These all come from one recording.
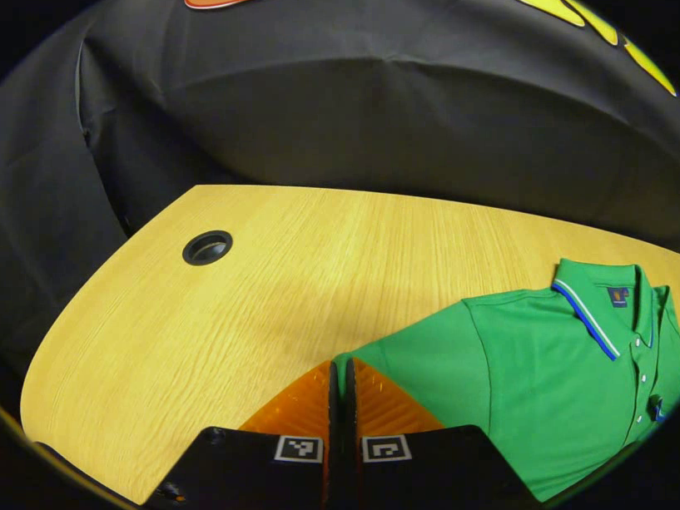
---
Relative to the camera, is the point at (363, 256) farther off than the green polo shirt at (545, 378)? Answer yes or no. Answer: yes
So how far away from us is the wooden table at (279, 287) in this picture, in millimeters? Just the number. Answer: 185
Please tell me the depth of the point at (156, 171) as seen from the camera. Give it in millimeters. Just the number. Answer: 343
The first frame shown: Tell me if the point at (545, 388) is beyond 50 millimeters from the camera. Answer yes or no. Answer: yes
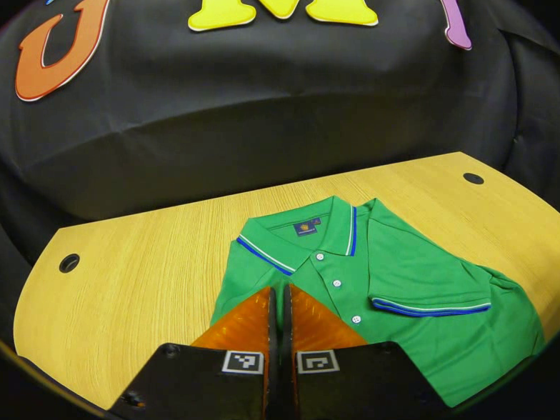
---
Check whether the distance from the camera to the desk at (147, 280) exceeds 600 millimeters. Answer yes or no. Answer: no
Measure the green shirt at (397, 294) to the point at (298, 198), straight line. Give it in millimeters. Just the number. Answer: 224
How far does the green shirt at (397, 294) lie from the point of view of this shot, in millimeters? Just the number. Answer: 187
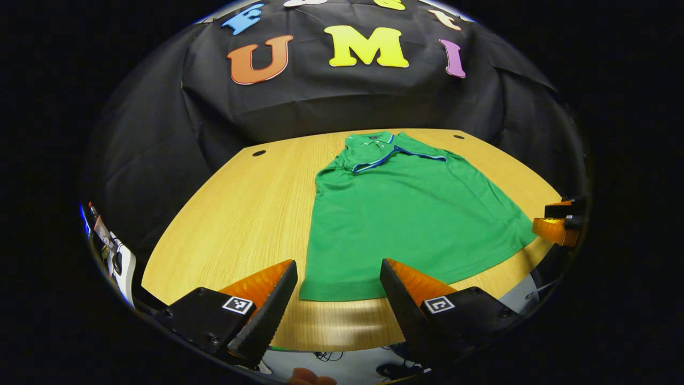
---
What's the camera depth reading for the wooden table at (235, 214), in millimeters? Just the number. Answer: 274
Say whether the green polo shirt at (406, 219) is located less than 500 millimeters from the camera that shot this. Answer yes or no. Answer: yes
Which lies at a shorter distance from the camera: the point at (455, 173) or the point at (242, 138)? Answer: point at (455, 173)
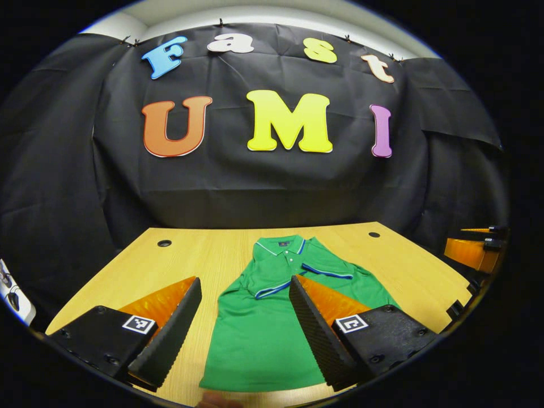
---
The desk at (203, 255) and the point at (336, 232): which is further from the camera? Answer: point at (336, 232)
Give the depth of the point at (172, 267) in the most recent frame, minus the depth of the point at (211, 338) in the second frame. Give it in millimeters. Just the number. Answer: 313
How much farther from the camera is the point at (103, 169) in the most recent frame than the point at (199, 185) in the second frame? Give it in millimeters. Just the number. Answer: 127
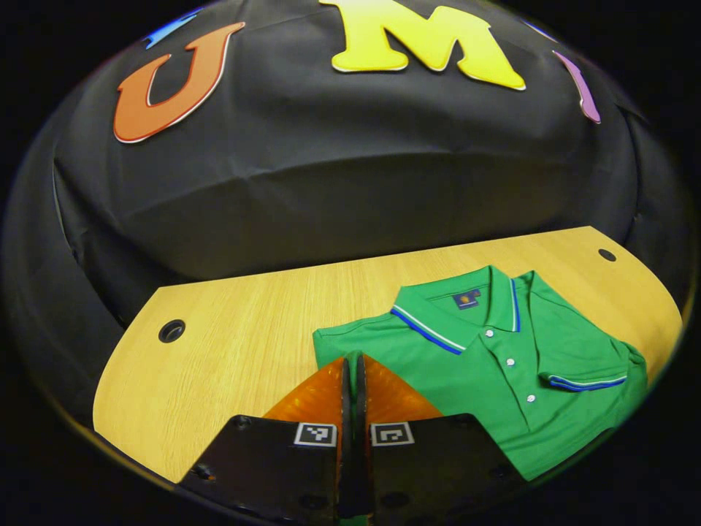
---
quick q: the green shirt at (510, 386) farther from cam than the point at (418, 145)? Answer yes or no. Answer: no
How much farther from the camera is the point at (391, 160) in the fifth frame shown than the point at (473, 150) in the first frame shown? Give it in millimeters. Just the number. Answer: 54
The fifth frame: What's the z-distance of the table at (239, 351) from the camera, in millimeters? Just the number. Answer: 222
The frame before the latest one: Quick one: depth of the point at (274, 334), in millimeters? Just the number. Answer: 234
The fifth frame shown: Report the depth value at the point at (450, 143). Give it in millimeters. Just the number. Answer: 274
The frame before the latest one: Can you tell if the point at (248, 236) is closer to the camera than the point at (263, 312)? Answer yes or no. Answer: no
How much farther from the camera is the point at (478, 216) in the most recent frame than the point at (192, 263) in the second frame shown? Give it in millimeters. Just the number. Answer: 76
